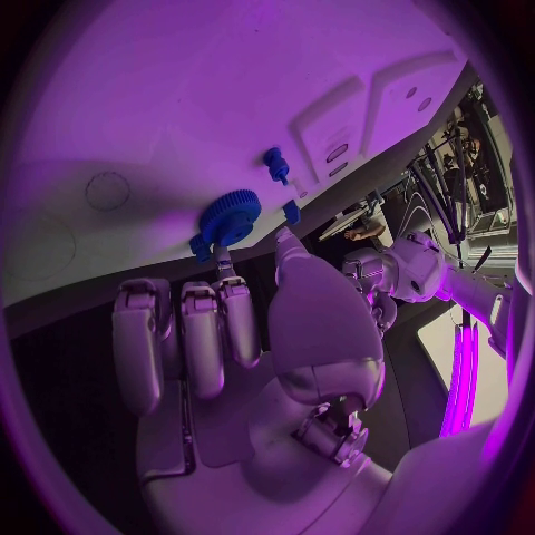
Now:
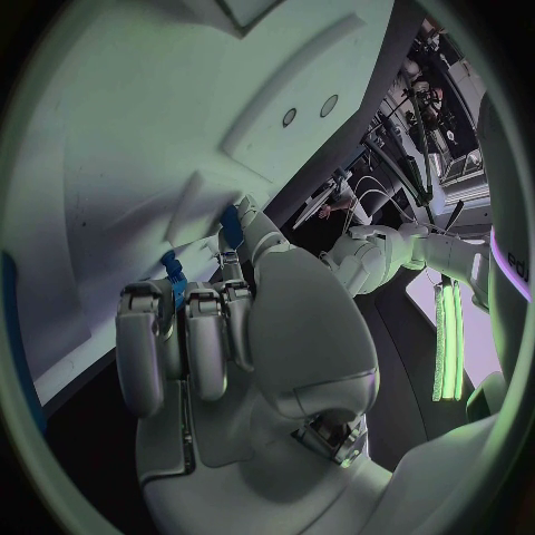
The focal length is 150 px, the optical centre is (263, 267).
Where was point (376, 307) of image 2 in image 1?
[384, 342]
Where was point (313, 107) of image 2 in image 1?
[419, 97]
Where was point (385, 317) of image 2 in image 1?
[392, 355]
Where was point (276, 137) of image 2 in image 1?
[396, 103]
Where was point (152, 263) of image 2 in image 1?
[259, 145]
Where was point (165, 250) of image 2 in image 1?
[278, 141]
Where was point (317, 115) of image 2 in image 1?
[415, 106]
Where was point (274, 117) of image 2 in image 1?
[406, 84]
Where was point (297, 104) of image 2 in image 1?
[416, 86]
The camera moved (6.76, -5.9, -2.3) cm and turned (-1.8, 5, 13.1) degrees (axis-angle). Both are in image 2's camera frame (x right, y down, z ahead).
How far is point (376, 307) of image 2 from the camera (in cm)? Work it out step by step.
In image 1: (384, 342)
Lens distortion: too large to triangulate
Estimated depth ≈ 190.8 cm
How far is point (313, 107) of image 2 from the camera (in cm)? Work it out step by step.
In image 1: (419, 97)
Lens distortion: too large to triangulate
Estimated depth ≈ 8.4 cm
